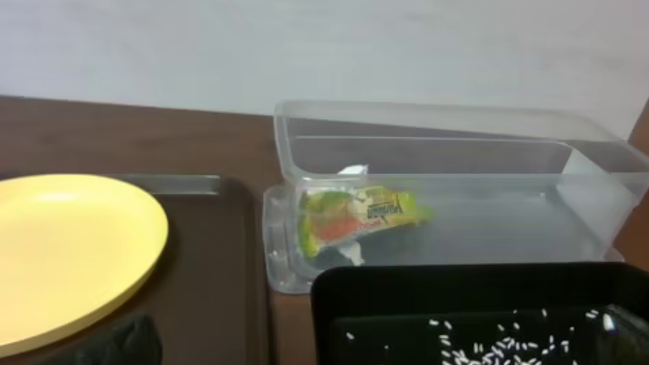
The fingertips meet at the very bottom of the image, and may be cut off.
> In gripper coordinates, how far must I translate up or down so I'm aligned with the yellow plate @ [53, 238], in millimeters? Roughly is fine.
down 104
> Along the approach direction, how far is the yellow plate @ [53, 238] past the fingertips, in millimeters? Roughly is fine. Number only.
215
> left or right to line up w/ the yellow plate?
left
